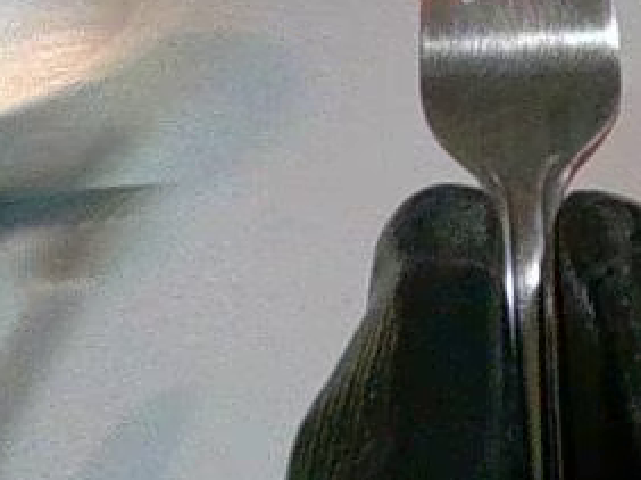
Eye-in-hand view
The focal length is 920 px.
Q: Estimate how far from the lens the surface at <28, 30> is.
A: 17.9 inches
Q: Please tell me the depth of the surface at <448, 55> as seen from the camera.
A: 4.5 inches
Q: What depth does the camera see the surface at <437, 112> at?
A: 4.4 inches
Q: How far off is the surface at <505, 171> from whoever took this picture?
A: 4.1 inches
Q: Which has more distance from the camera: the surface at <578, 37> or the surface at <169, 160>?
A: the surface at <169, 160>
